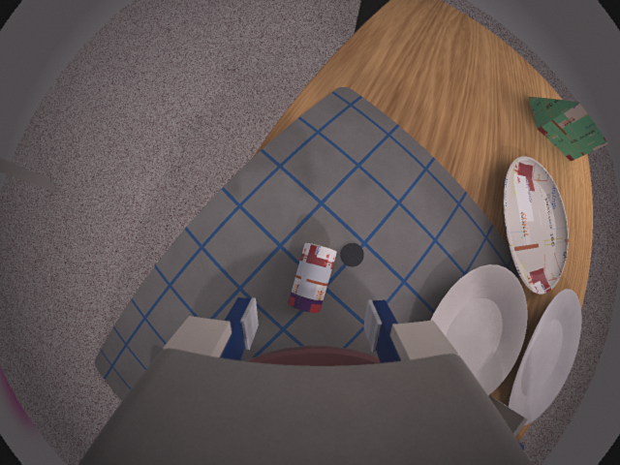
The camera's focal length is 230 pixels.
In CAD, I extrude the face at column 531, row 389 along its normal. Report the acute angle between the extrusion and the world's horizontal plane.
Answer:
~89°
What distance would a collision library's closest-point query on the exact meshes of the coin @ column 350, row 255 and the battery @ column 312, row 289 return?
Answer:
~0.8 centimetres
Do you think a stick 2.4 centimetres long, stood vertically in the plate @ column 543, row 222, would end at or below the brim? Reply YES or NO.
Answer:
NO
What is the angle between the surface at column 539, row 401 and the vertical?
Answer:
~65°
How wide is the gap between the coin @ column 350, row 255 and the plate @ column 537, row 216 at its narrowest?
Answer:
~16.5 centimetres
